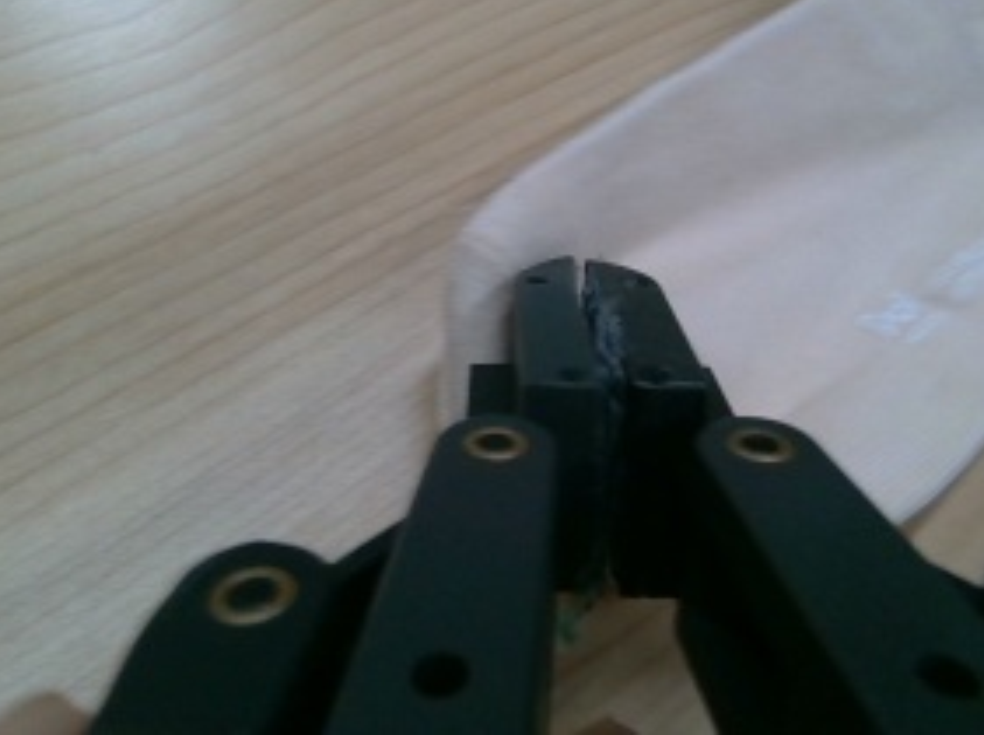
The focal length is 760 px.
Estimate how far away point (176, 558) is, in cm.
9.5
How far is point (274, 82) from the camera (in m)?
0.14
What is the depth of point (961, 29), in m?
0.16
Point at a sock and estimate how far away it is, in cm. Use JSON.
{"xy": [845, 211], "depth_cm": 13.7}
